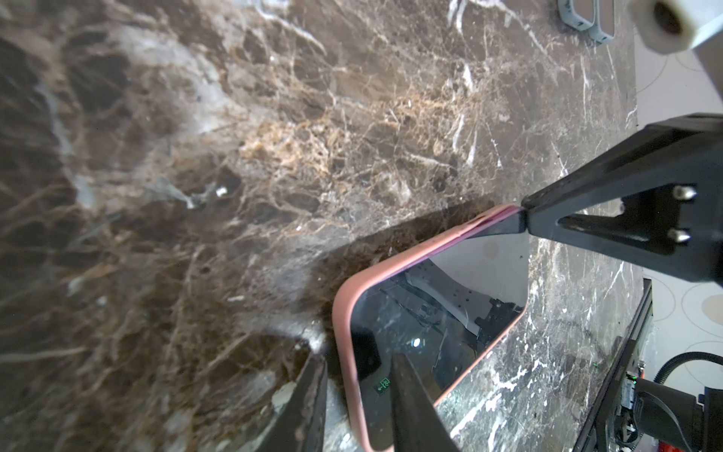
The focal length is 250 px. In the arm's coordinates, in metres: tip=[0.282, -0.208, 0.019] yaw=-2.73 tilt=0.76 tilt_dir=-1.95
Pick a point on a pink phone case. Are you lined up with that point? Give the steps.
Pink phone case: pixel (343, 313)
Where the gripper would land if it went straight down: (354, 371)
Error right in the image ≈ -0.005 m
Error up in the image ≈ 0.022 m
Image right, in the arm's axes = (cos(yaw), sin(yaw)) = (cos(-2.73), sin(-2.73)) = (-0.916, -0.400)
Image up, in the arm's axes = (-sin(yaw), cos(yaw)) = (0.400, -0.916)
Move = error right * image right + error up * image up = -0.005 * (-0.916, -0.400) + 0.022 * (0.400, -0.916) = (0.013, -0.018) m
New position = tip + move = (0.282, -0.208) + (0.013, -0.018) = (0.295, -0.226) m
Length of the move = sqrt(0.013^2 + (-0.018)^2) = 0.022 m
Lined up (within 0.02 m)? 0.022 >= 0.02, so no
